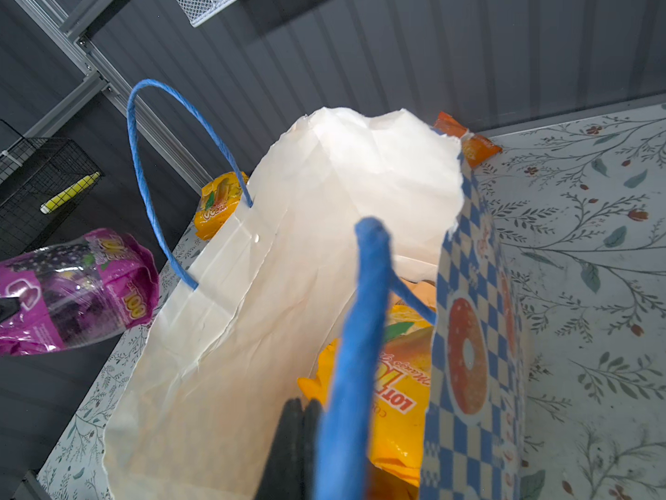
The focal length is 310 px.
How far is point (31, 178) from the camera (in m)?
0.625
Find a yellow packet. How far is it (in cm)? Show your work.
Position in the image: (222, 192)
Edges: (196, 229), (235, 176)
Size in the image = √((235 − 196)² + (229 − 176)²) = 66 px
Physical size ≈ 15.4 cm
Depth = focal length × physical size ÷ size in the image = 310 × 15.4 ÷ 66 = 72.3 cm
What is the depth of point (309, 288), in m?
0.320
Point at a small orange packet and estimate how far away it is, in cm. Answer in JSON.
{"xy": [478, 147], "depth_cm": 48.5}
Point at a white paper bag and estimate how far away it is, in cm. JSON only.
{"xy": [241, 333], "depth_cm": 26.6}
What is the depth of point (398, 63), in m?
0.521
